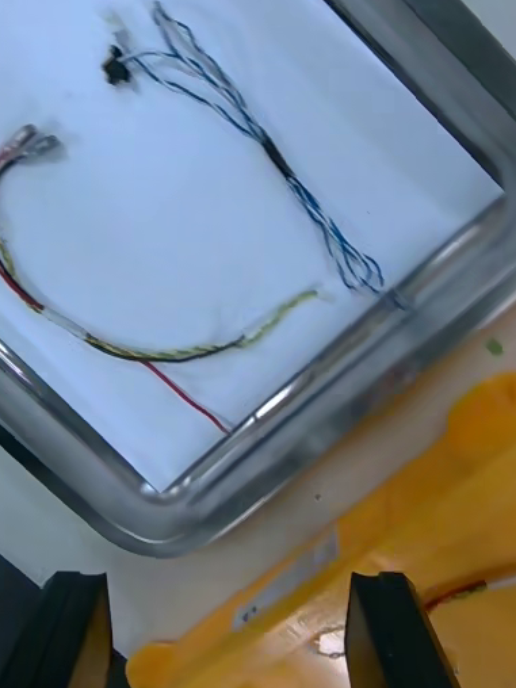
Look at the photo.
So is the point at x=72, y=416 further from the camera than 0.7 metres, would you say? no
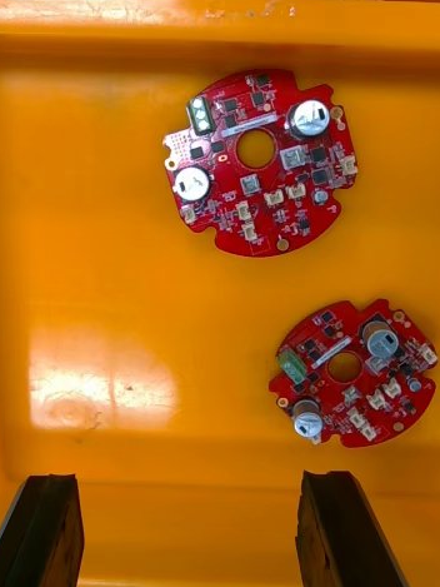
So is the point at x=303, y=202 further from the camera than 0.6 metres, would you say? no
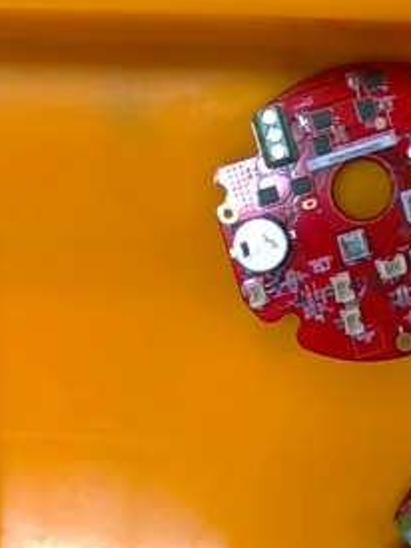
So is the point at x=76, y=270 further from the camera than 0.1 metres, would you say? yes
